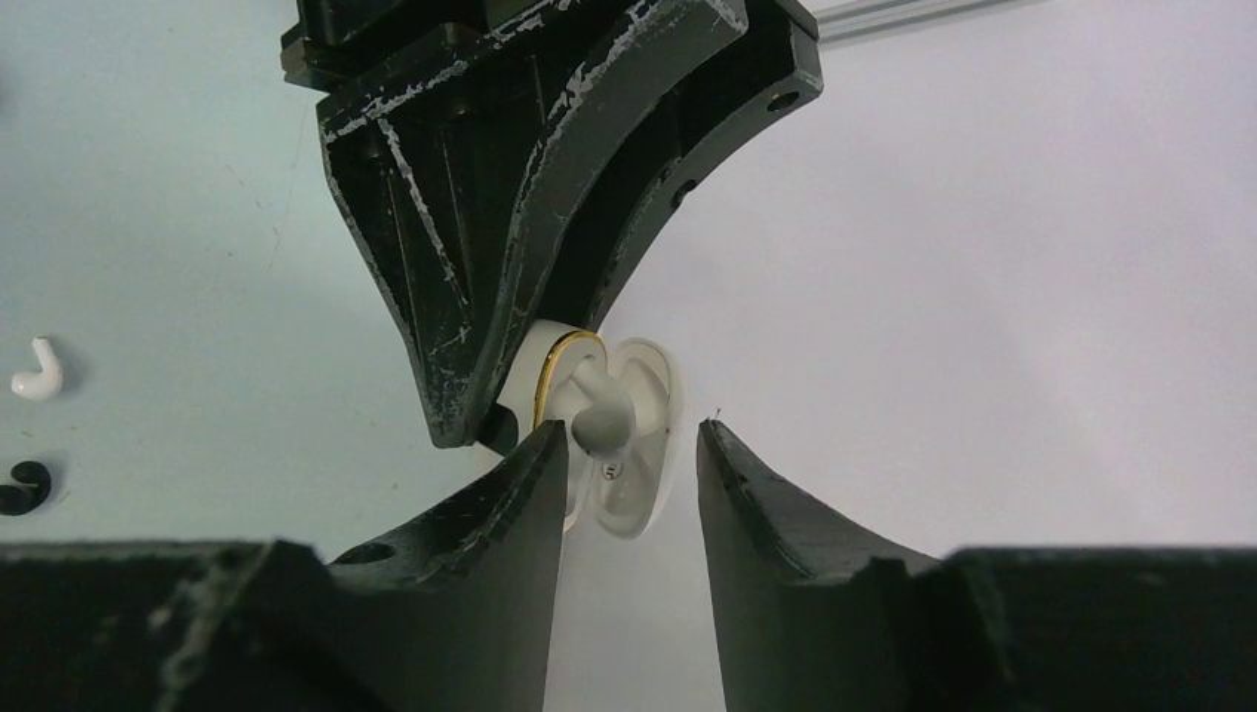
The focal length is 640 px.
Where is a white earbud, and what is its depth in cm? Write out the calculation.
Pixel: (37, 386)
Opposite edges: (28, 397), (53, 353)
Apparent size = √((53 − 28)² + (397 − 353)²) = 51 px
True size ≈ 2.4 cm
Depth = focal length × true size ÷ apparent size = 640 × 2.4 ÷ 51 = 30.1 cm
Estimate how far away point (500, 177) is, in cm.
14.0
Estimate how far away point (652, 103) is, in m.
0.124
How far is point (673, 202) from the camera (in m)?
0.167
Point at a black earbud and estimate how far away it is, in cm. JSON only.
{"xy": [24, 496], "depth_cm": 31.5}
